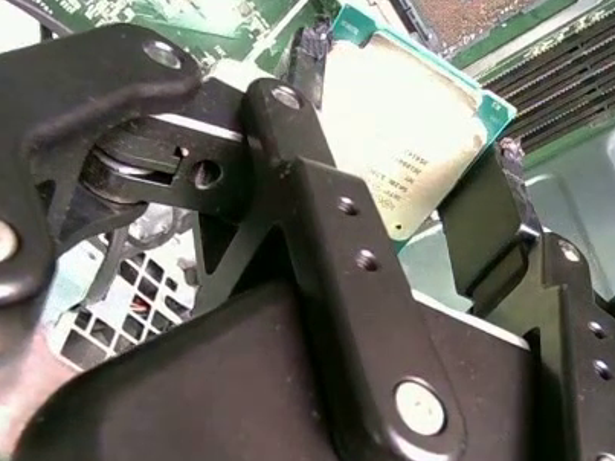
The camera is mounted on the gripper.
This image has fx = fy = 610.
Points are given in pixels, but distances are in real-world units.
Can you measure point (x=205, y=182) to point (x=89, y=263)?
108 mm
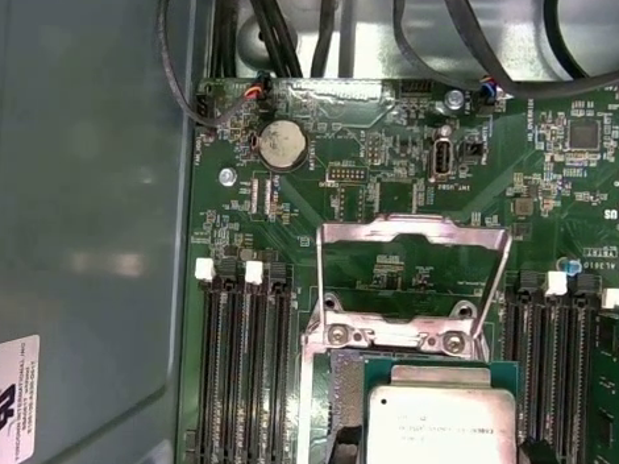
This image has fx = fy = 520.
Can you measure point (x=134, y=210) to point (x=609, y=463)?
190 mm
